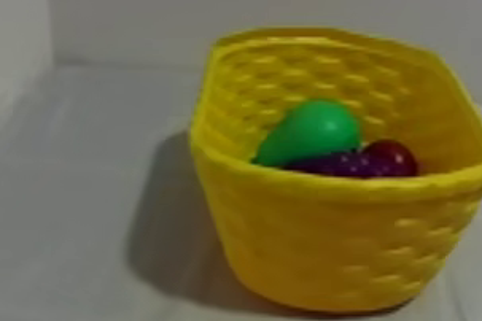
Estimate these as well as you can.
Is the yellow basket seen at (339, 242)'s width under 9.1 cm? No.
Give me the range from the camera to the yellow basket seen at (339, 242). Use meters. I'd estimate 0.339 m.
